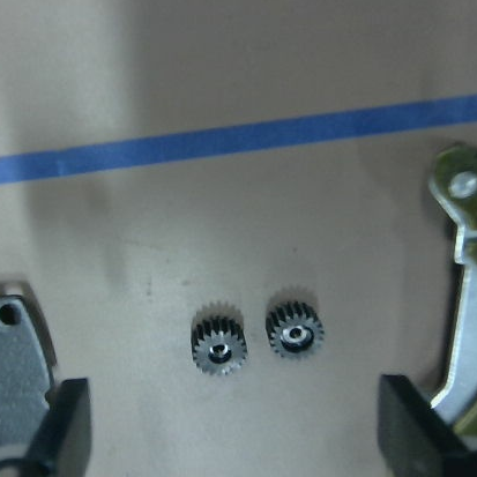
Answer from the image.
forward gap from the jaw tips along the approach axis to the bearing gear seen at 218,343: 5 cm
